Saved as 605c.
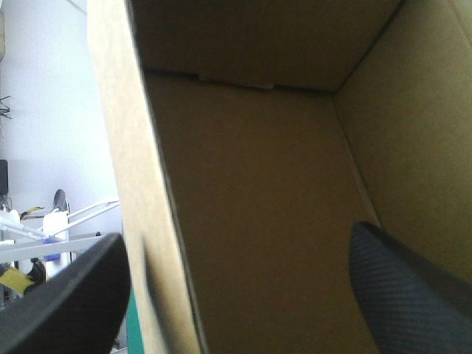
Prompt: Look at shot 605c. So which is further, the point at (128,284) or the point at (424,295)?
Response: point at (128,284)

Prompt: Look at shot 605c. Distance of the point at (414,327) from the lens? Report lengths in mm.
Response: 82

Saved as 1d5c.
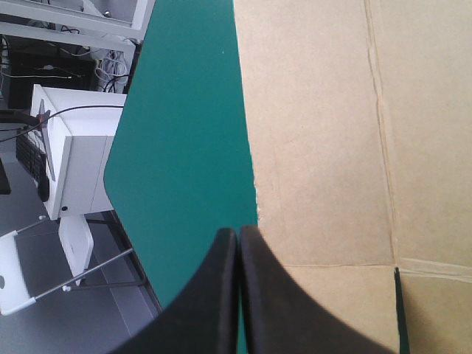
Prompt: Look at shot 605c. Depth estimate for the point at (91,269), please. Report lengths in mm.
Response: 93

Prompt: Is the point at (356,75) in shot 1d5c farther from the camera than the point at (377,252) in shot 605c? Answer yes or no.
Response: yes

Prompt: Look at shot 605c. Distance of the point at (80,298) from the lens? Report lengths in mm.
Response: 88

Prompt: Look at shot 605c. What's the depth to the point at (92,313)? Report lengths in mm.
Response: 94

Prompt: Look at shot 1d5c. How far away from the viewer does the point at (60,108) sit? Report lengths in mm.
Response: 1545

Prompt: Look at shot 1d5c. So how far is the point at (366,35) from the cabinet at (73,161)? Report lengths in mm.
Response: 1404

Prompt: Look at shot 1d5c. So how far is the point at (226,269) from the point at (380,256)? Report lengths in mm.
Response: 196

